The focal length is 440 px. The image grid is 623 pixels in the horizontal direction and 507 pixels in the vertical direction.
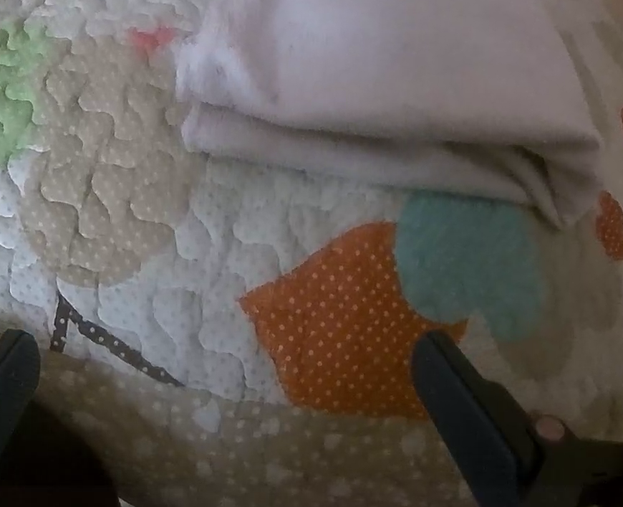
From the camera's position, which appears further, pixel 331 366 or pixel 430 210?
pixel 430 210

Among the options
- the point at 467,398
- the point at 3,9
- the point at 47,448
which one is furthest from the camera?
the point at 3,9

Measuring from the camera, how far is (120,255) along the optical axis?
17.2 centimetres

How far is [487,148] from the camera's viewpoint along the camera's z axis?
0.637 feet

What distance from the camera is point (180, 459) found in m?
0.172

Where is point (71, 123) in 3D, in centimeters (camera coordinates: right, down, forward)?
(-11.2, -6.0, 17.9)

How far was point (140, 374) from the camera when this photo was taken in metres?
0.170

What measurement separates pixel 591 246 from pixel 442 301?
109 millimetres

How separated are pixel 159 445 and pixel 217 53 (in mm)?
165

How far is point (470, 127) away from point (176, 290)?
0.463 feet

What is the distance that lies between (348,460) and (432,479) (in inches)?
1.65

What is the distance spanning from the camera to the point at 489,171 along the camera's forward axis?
200 mm

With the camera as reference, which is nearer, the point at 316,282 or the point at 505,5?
the point at 316,282

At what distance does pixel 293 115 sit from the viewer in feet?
0.566

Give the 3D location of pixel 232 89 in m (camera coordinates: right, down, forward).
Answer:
(-0.030, -0.064, 0.163)

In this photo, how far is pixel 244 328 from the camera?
6.96 inches

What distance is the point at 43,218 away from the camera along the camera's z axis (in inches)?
6.59
